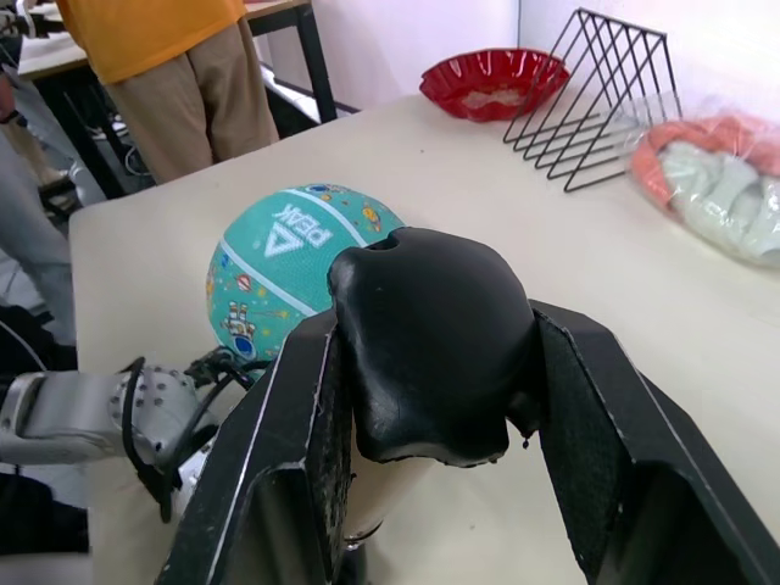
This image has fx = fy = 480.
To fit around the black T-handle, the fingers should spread 0.033 m.
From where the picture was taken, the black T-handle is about 0.078 m away.
